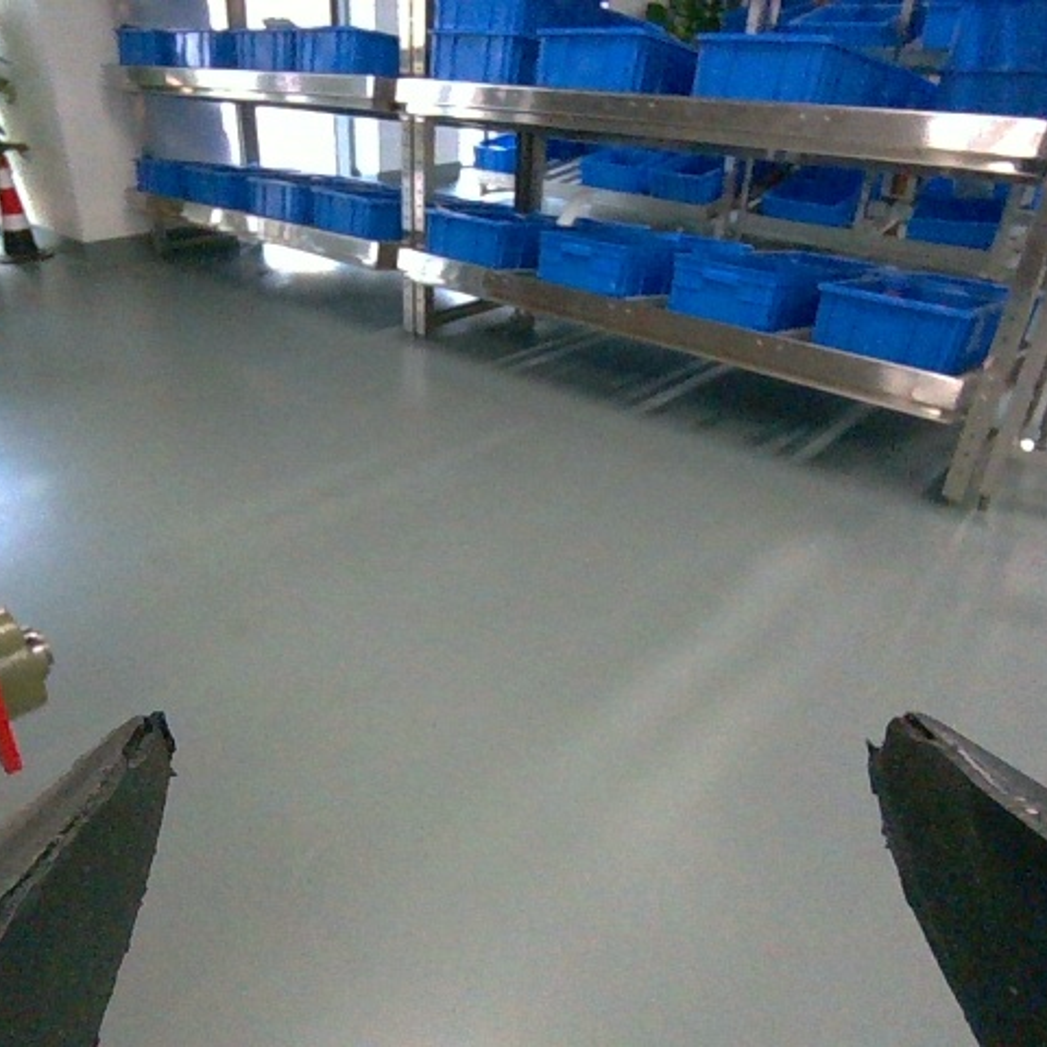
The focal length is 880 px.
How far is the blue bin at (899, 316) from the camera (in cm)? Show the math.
Real size ≈ 41.2 cm
Endpoints: (820, 304), (993, 332)
Size in pixels = sqrt((993 - 820)^2 + (332 - 304)^2) = 175 px
Depth = focal length * real size / size in pixels = 880 * 41.2 / 175 = 207.2 cm
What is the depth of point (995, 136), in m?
1.803
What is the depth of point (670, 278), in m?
2.772
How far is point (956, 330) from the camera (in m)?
2.028
